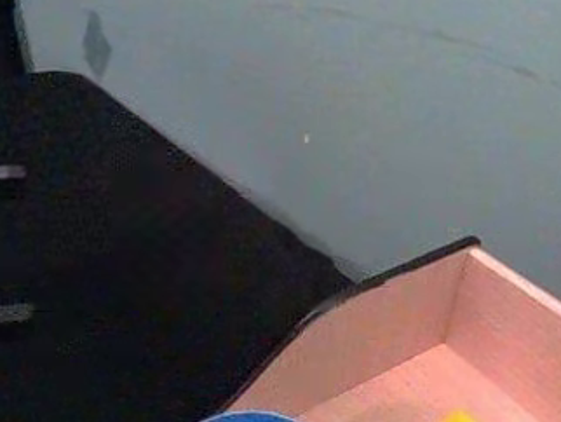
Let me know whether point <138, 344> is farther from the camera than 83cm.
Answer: Nope
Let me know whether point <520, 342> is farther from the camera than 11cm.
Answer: Yep
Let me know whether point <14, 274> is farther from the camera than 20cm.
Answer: Yep
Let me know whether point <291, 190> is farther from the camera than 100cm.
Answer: Nope
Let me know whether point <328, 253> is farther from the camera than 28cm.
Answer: Yep
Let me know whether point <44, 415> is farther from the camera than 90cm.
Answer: Nope
